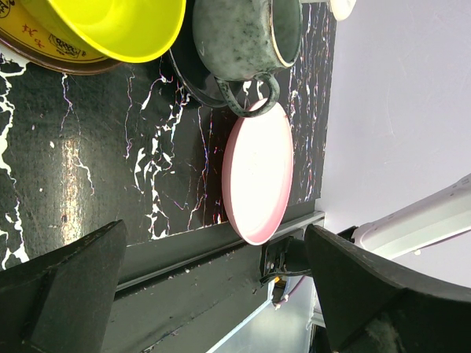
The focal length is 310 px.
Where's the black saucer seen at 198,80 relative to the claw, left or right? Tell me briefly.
Going by the photo, left.

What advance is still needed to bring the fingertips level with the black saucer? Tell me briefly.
About 7.9 inches along the axis.

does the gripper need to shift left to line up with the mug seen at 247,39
no

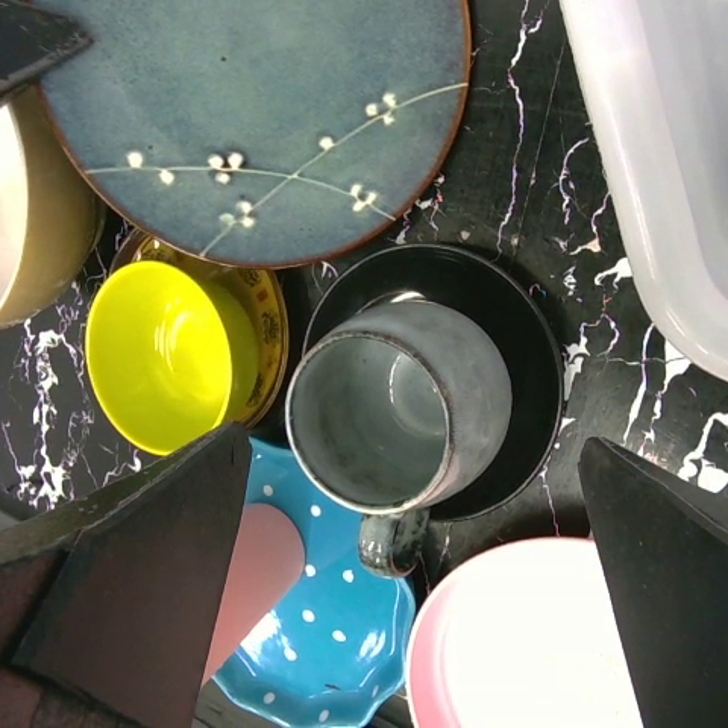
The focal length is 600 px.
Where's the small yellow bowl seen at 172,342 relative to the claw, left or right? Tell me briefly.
Going by the photo, left.

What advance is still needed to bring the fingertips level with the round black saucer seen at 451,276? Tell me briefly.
About 5.9 inches along the axis.

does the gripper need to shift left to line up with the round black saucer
no

